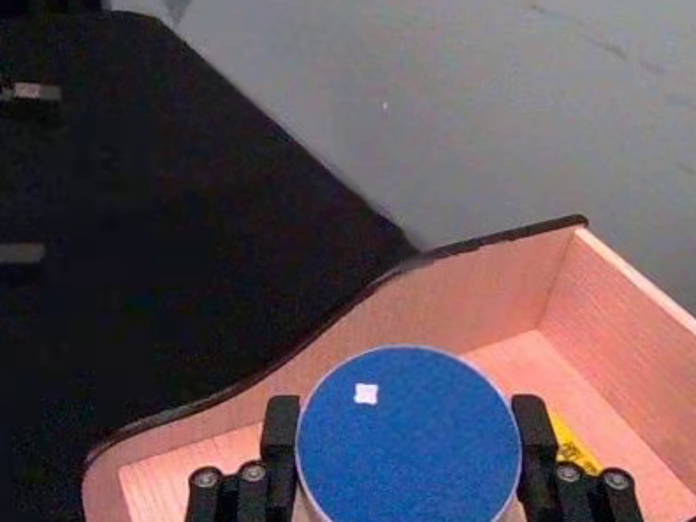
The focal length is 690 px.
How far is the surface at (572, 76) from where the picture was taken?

about 32.8 cm

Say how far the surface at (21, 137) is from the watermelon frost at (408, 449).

about 47.8 cm

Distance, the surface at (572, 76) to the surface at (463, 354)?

about 15.1 cm

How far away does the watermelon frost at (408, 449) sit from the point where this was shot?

about 14.3 cm

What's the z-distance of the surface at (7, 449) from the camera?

about 32.2 cm

